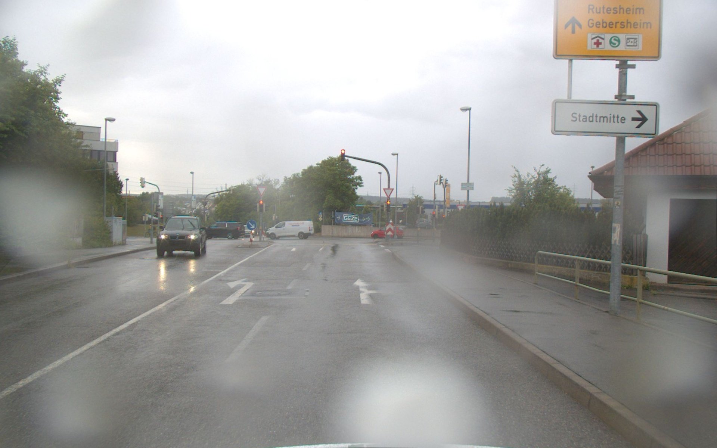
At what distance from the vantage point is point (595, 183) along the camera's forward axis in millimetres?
15933

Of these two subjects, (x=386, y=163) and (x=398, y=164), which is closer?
(x=398, y=164)

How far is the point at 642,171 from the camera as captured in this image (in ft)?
51.4

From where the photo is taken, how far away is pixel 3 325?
7.99 metres

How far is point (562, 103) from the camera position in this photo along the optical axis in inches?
354

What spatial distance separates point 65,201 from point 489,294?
31116 millimetres

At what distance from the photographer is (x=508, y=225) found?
18.4 metres

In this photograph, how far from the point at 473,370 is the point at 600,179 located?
11330 mm

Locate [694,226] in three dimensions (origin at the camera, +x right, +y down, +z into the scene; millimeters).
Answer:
(8534, 148, 15589)

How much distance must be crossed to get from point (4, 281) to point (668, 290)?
13.8 meters

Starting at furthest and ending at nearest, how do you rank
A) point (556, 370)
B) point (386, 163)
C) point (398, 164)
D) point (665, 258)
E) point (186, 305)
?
point (386, 163) > point (398, 164) > point (665, 258) > point (186, 305) > point (556, 370)

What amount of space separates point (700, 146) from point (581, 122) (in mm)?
8435

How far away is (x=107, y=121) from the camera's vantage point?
134 ft

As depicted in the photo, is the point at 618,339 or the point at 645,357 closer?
the point at 645,357

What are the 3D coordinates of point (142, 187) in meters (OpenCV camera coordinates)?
(-23.62, -3.34, 64.20)

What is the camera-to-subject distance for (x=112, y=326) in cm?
867

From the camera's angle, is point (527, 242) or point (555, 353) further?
point (527, 242)

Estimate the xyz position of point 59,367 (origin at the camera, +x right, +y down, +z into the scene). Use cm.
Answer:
(-313, 144, 620)

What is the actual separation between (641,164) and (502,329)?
32.1ft

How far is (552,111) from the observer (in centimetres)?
907

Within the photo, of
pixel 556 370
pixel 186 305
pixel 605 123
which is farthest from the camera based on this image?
pixel 186 305

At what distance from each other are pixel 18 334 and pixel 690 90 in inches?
388

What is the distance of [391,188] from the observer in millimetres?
45253
